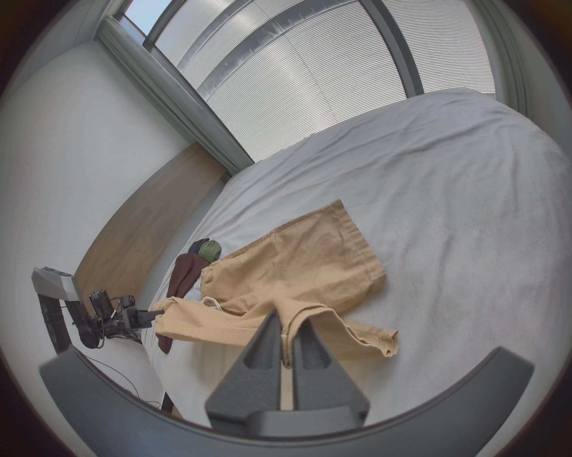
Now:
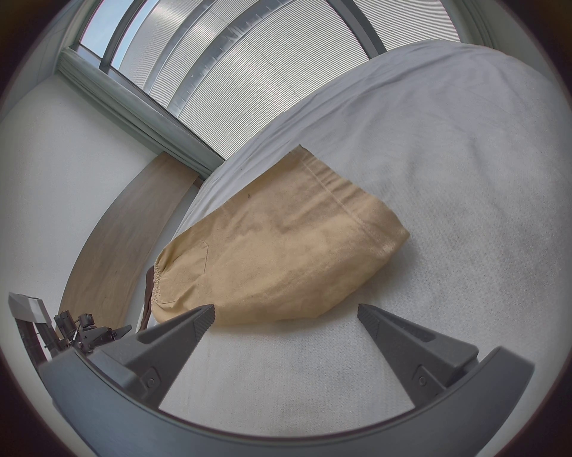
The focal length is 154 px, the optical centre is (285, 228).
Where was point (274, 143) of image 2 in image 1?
[313, 173]
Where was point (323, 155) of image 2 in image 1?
[355, 211]
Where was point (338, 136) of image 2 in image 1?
[369, 198]
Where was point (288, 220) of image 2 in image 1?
[329, 258]
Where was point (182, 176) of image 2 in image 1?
[211, 170]
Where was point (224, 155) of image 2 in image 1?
[252, 156]
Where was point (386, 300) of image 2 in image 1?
[375, 313]
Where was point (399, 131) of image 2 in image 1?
[410, 214]
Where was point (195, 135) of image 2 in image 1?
[229, 133]
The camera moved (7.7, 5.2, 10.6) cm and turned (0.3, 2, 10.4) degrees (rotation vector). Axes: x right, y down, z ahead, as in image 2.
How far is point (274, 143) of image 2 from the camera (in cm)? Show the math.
In image 1: (313, 173)
Lens distortion: too large to triangulate
Depth: about 43.9 cm
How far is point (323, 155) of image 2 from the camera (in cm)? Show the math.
In image 1: (355, 211)
Lens distortion: too large to triangulate
Depth: about 22.2 cm
